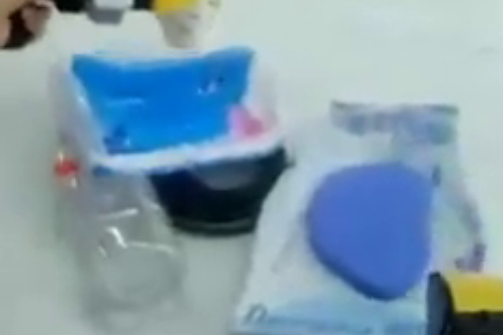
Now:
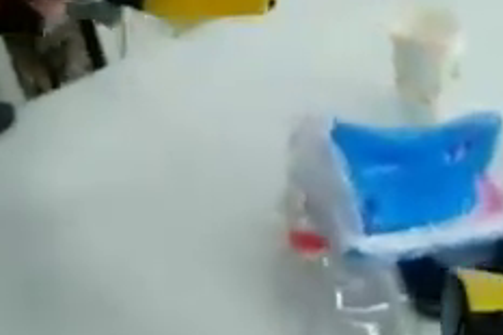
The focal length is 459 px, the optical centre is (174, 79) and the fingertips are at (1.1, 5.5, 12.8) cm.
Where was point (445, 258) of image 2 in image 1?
[202, 173]
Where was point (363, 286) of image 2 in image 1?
[114, 199]
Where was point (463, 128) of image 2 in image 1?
[215, 62]
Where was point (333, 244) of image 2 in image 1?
[83, 166]
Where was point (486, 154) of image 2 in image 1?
[241, 85]
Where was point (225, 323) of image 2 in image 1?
[10, 252]
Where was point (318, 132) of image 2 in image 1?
[62, 70]
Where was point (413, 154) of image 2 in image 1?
[163, 86]
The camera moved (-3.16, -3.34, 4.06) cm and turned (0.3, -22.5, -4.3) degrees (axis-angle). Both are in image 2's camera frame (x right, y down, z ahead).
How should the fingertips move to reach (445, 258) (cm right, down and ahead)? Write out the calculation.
Same point in image 1: (202, 173)
Lens distortion: too large to triangulate
Estimated depth ≈ 20.4 cm
Right of the camera ≈ 14.8 cm
Down from the camera ≈ 9.7 cm
Offset = (right, down, depth) - fingertips = (14.8, 9.7, 20.4) - (1.1, 5.5, 12.8) = (13.7, 4.2, 7.6) cm
Between the fingers? no
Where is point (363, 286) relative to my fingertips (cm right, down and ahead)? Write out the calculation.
Same point in image 1: (114, 199)
Lens distortion: too large to triangulate
Estimated depth ≈ 18.0 cm
Right of the camera ≈ 8.6 cm
Down from the camera ≈ 9.4 cm
Offset = (right, down, depth) - fingertips = (8.6, 9.4, 18.0) - (1.1, 5.5, 12.8) = (7.5, 3.9, 5.2) cm
Between the fingers? no
